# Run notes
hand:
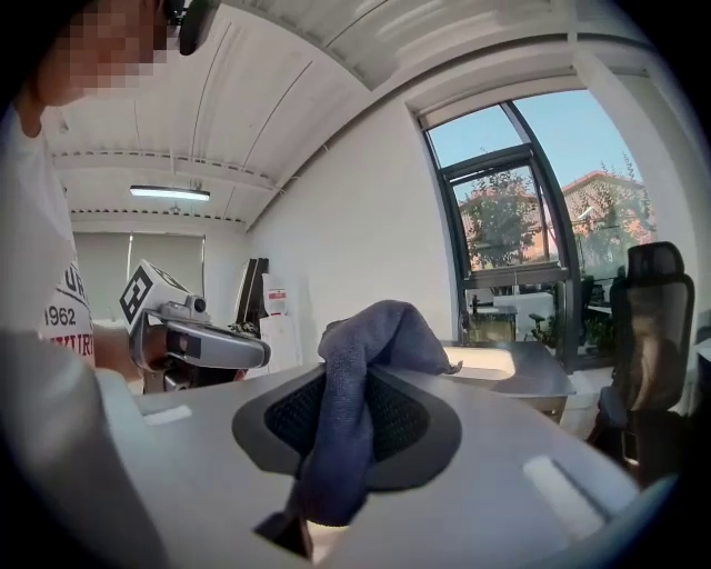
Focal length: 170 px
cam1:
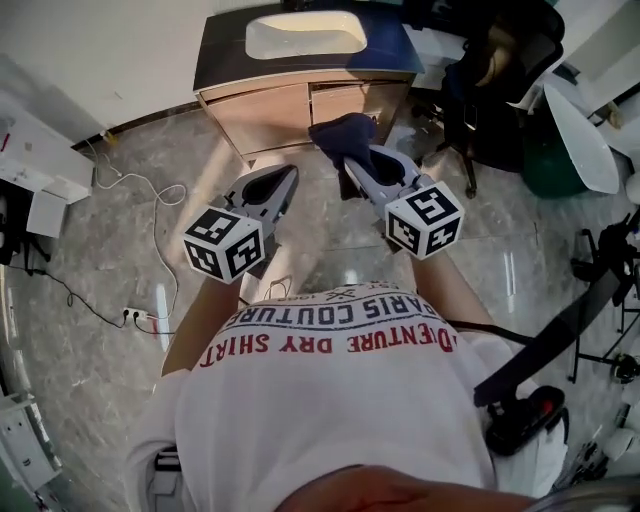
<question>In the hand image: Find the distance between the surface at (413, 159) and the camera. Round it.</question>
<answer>1.1 m</answer>
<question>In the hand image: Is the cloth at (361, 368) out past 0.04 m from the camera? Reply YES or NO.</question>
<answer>YES</answer>
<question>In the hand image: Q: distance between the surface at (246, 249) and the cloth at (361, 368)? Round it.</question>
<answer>4.5 m</answer>
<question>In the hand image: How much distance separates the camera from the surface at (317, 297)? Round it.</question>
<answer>1.9 m</answer>
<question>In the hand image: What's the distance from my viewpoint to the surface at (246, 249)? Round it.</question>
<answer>3.7 m</answer>
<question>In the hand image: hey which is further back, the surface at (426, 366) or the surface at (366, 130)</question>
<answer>the surface at (366, 130)</answer>
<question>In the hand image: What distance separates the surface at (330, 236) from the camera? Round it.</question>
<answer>1.7 m</answer>
